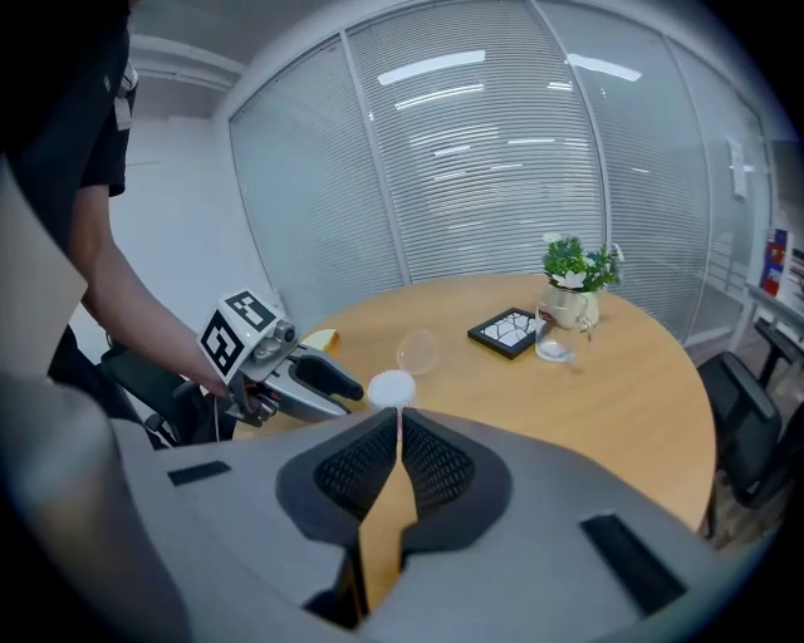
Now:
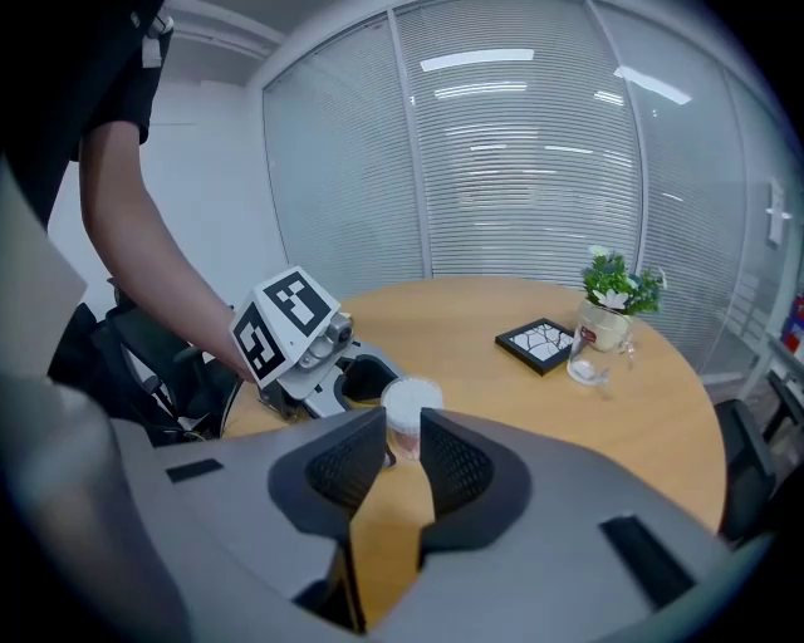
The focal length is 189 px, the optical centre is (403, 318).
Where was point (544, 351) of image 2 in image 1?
[513, 337]
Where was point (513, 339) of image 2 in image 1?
[483, 331]
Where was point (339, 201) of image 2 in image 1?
[314, 222]
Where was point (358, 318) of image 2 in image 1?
[342, 333]
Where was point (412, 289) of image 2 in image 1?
[392, 298]
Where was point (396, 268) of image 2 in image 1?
[376, 279]
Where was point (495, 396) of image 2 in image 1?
[467, 384]
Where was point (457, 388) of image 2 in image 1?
[433, 382]
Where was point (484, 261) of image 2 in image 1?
[458, 262]
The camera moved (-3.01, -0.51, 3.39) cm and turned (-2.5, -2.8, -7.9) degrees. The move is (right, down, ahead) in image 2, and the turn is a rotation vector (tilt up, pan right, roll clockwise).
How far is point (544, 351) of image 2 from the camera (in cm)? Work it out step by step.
In image 1: (513, 337)
Lens distortion: too large to triangulate
Depth ≈ 28.3 cm
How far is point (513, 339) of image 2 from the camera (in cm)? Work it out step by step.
In image 1: (483, 331)
Lens distortion: too large to triangulate
Depth ≈ 32.5 cm
